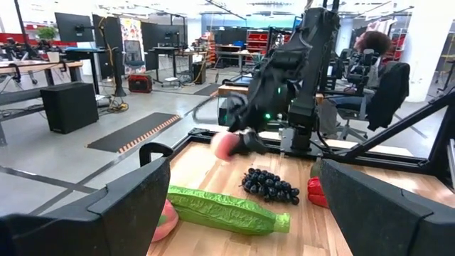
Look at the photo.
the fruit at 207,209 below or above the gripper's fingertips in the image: Below
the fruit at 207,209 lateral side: Left
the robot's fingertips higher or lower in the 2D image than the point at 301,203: Higher
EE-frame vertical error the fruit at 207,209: Down 22.3 centimetres
